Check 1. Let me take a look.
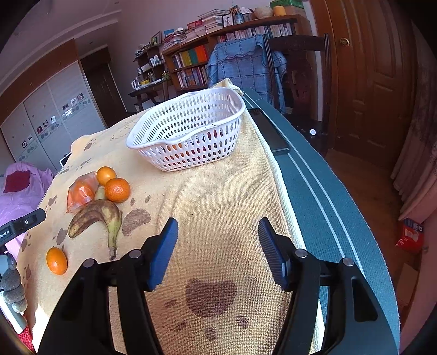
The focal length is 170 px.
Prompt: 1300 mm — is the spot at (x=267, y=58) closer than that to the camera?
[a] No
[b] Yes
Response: b

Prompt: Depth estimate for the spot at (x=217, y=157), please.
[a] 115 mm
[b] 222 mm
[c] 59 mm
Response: b

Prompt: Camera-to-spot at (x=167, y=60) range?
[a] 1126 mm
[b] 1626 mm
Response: b

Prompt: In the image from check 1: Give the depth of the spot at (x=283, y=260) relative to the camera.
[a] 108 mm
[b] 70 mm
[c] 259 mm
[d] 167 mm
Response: b

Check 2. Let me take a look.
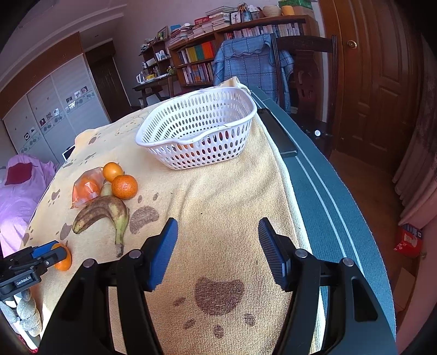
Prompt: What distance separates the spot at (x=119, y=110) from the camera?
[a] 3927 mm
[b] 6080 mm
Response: a

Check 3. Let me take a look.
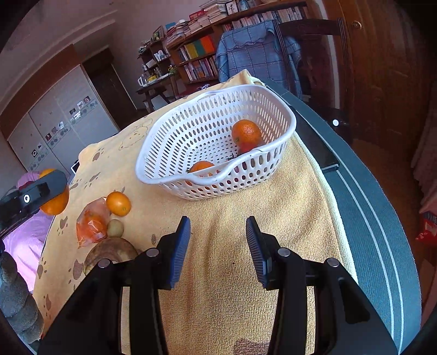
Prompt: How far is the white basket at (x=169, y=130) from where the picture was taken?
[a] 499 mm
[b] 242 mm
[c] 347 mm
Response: b

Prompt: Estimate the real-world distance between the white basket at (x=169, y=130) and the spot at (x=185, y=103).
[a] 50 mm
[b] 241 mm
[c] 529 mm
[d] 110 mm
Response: a

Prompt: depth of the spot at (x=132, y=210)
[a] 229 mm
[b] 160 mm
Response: a

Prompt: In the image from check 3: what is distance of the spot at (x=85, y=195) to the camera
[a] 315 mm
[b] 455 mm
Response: a

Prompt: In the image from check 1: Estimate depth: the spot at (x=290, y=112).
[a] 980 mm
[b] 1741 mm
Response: a

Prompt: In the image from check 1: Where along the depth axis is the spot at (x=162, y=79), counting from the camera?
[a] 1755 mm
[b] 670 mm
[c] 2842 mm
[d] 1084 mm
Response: a

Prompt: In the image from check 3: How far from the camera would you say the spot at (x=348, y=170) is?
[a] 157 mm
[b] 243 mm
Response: a

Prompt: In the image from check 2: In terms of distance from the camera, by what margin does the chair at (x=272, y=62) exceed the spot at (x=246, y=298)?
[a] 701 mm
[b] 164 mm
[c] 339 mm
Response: a

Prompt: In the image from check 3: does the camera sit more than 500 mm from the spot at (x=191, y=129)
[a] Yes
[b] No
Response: b

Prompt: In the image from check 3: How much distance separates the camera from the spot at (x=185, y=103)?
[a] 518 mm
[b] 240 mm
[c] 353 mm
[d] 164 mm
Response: b

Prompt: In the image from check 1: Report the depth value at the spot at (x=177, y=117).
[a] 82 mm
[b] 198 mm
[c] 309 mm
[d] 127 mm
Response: c

